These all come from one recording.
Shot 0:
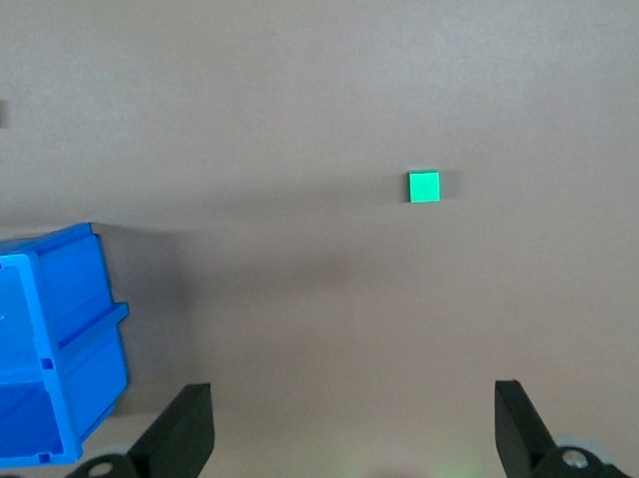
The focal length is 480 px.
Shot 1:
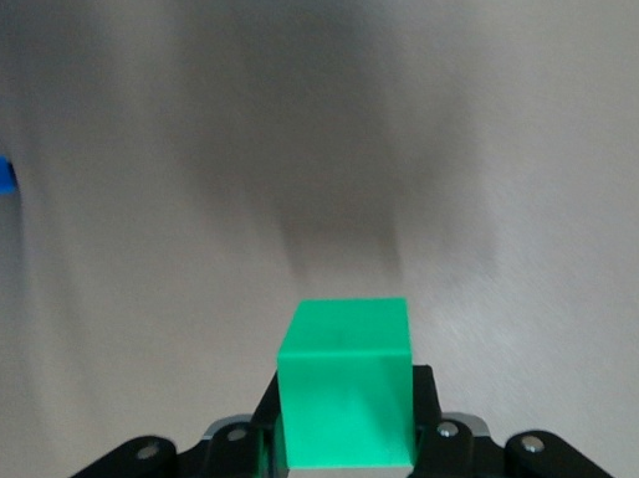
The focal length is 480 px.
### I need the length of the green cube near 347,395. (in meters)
0.050

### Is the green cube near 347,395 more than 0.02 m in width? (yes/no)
yes

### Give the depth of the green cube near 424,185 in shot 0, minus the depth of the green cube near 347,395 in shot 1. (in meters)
0.462

